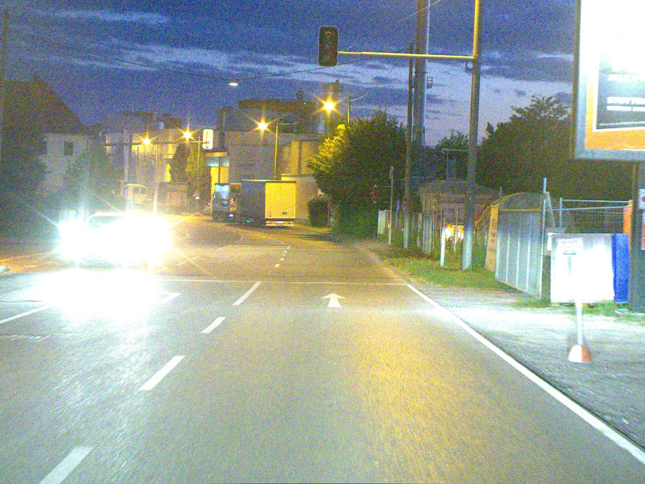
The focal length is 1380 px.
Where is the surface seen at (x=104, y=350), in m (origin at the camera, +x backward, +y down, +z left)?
(-15.73, 1.23, 2.48)

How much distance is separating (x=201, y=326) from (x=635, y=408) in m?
8.70

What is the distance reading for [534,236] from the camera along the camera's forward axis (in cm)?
2952

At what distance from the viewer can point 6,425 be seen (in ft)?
33.0

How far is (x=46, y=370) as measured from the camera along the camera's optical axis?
13.7m

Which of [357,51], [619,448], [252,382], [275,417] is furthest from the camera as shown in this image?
[357,51]

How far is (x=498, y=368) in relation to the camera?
1464cm

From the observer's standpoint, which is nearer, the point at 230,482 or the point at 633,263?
the point at 230,482

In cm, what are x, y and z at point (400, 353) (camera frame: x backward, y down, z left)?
(-1620, 130, -91)

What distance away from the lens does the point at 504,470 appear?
28.4 ft

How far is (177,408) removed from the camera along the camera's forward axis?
11.0 metres

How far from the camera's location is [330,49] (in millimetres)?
36687

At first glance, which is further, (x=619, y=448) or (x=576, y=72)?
(x=576, y=72)

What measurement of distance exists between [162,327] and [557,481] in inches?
450

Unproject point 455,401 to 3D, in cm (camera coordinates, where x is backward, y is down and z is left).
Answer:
(-1202, 138, -116)

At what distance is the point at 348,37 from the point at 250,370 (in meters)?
23.5

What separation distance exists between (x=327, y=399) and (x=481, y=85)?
26.0m

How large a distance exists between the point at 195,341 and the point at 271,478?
890 centimetres

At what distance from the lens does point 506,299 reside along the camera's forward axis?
28.4 metres

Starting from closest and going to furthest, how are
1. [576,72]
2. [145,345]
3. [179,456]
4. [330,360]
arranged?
[179,456], [330,360], [145,345], [576,72]

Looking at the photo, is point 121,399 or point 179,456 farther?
point 121,399

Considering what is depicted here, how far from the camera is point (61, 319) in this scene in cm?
2018

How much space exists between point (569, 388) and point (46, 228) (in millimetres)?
58422
